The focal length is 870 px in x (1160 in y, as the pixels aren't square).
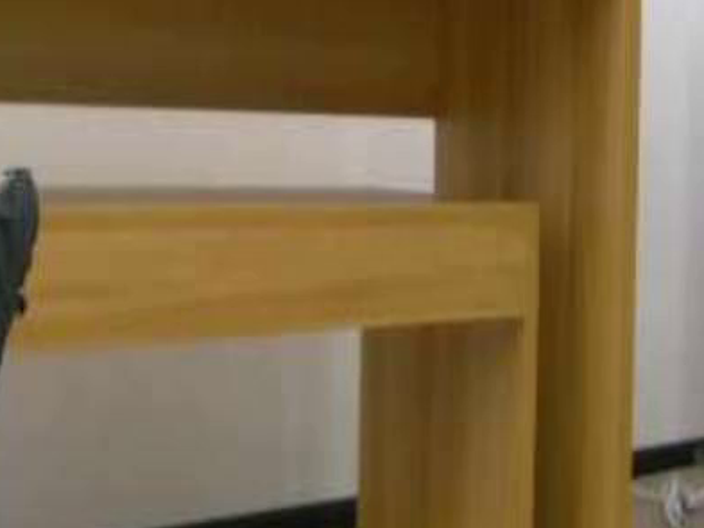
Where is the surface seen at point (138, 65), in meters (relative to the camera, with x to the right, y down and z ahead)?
(-0.258, -0.181, 1.040)

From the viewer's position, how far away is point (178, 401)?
1342mm

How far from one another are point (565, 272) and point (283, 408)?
61.8cm

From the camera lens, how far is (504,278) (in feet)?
2.845

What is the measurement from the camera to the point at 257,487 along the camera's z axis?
4.611 ft

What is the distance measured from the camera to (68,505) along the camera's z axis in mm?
1283

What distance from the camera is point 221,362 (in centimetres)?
136.7

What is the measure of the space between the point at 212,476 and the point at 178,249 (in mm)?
713

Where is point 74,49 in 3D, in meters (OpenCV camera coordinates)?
(-0.326, -0.190, 1.005)

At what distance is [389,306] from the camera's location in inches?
31.99

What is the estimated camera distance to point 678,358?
5.992ft

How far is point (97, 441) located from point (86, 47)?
484mm

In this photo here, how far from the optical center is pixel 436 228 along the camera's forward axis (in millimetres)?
826

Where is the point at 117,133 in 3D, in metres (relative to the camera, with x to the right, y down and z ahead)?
(-0.352, -0.148, 1.290)

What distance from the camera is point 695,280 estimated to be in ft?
6.012

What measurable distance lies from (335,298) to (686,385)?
4.199 feet
